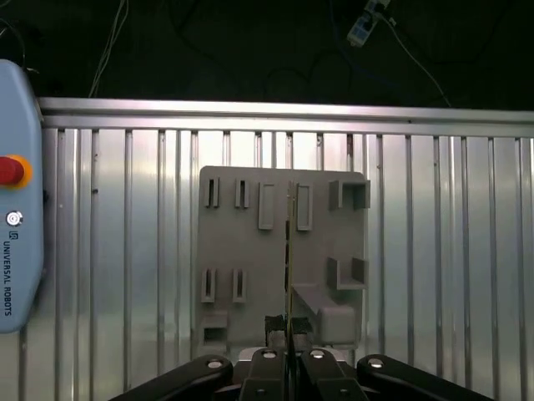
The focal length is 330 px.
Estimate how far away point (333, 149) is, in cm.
42.6
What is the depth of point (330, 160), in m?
0.425
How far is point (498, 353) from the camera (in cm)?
43.4
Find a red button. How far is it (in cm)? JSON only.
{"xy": [10, 171], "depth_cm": 33.3}
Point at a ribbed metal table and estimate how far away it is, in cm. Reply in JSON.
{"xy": [450, 251], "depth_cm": 43.4}
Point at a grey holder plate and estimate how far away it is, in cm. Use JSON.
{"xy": [251, 251], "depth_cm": 40.4}
